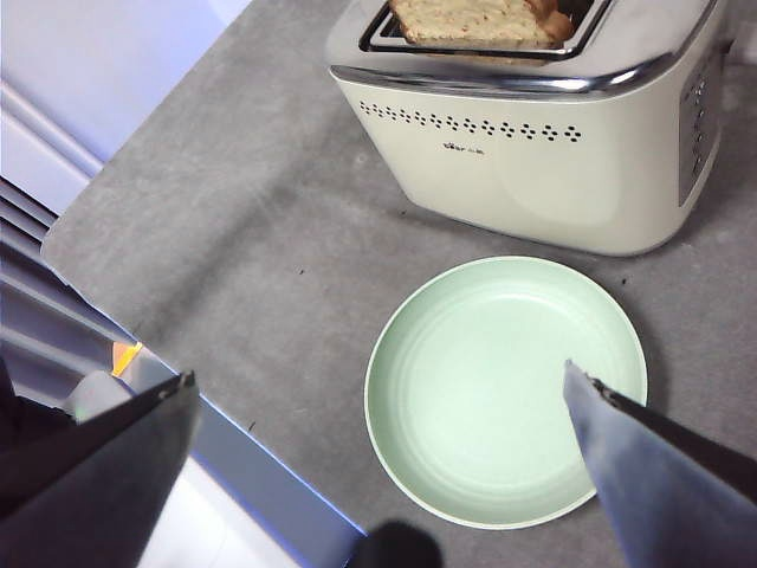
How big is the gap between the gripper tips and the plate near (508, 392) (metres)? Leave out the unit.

0.278

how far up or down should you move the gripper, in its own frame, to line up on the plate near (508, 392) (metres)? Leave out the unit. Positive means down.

0.144

